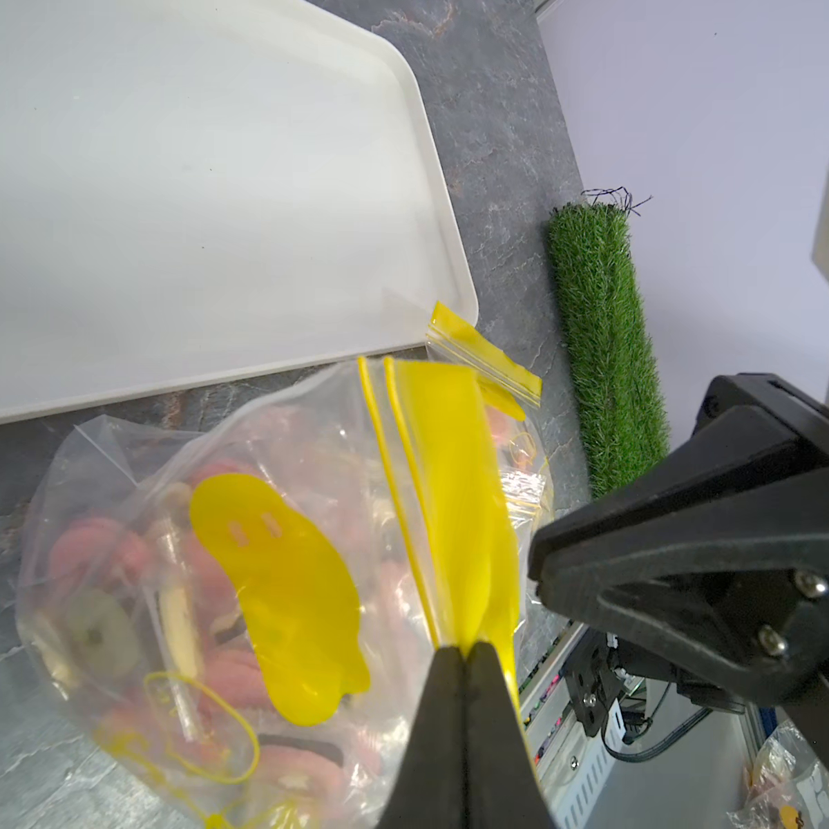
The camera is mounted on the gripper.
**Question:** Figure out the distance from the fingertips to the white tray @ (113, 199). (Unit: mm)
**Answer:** I estimate 252 millimetres.

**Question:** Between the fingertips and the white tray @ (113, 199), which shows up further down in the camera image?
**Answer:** The fingertips are further down in the camera image.

